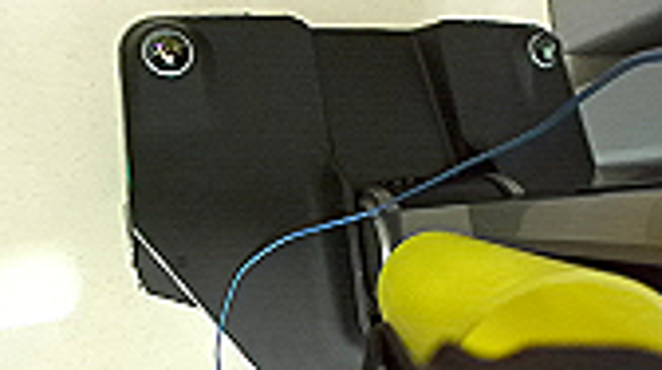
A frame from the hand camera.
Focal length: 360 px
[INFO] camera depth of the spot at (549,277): 5.7 inches.
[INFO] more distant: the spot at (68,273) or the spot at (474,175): The spot at (68,273).
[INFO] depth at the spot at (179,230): 14.8 inches.
